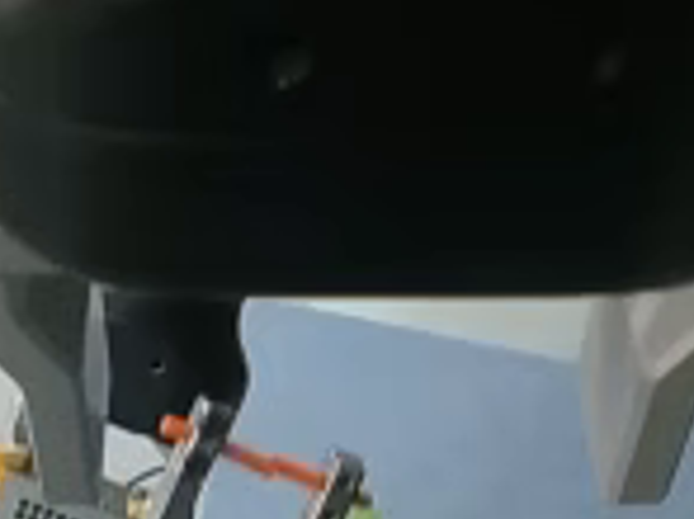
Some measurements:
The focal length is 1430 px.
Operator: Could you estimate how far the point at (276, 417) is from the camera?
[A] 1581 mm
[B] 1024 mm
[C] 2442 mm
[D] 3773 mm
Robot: [B] 1024 mm
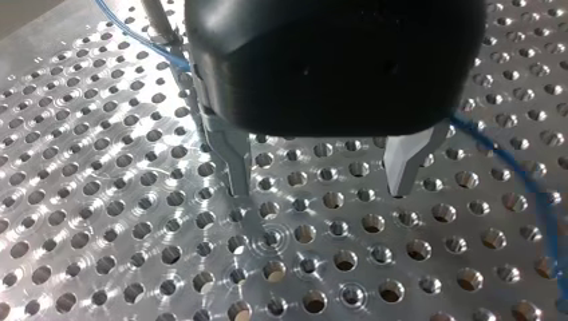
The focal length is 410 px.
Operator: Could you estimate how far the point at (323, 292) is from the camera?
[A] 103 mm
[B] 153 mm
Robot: [B] 153 mm
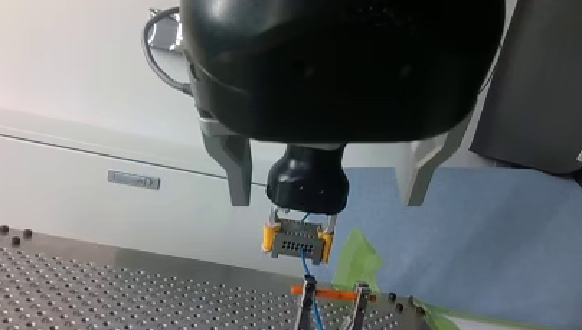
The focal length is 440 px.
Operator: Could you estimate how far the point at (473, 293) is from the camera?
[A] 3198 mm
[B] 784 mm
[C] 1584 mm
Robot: [B] 784 mm
